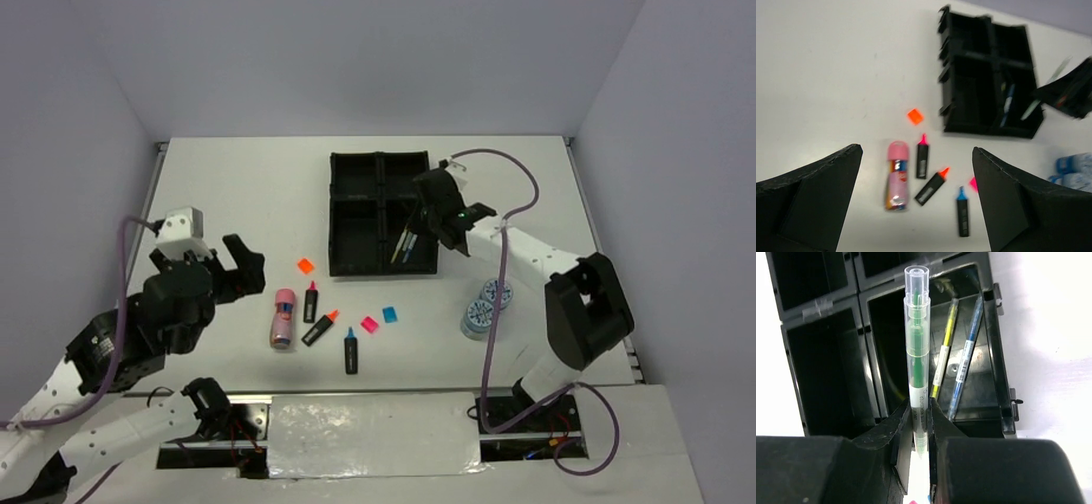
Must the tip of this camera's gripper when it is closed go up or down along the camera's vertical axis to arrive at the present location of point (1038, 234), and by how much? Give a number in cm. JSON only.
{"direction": "down", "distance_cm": 1.8}

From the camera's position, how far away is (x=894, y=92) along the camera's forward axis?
1.578 ft

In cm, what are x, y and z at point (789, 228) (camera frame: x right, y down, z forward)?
(-4.8, 3.6, 7.3)

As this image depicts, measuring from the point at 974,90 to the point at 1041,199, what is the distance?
506mm

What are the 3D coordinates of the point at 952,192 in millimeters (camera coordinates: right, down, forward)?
(61, 141, 445)

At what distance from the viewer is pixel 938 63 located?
54.1 cm

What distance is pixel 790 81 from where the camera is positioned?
42.4 centimetres

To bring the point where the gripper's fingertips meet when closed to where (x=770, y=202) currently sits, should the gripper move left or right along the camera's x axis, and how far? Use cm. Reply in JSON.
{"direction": "left", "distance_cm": 4.2}

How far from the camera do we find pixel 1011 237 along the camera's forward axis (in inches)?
3.27

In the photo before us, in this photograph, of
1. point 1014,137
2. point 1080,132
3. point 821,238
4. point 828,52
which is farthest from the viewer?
point 1080,132

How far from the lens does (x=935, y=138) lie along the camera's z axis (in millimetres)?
474

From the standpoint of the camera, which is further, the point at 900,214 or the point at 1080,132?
the point at 1080,132

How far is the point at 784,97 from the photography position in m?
0.411

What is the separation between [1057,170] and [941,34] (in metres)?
0.475

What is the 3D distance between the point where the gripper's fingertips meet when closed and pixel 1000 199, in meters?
0.070

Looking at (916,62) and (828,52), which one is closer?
(828,52)

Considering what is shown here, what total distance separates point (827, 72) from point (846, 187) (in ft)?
1.309

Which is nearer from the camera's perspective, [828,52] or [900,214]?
[900,214]

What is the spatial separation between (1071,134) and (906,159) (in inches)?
19.75

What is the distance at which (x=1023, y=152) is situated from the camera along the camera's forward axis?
20.83 inches

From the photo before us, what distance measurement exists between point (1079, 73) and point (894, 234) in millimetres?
447

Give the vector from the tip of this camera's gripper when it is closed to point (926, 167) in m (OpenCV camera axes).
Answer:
(0.011, 0.066, 0.287)

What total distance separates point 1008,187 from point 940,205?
0.370 meters

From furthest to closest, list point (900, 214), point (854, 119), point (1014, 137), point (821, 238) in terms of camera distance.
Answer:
1. point (1014, 137)
2. point (854, 119)
3. point (900, 214)
4. point (821, 238)

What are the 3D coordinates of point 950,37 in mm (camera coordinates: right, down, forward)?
(61, -210, 477)

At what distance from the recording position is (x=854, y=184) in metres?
0.139

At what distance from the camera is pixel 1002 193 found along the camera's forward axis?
0.092 m
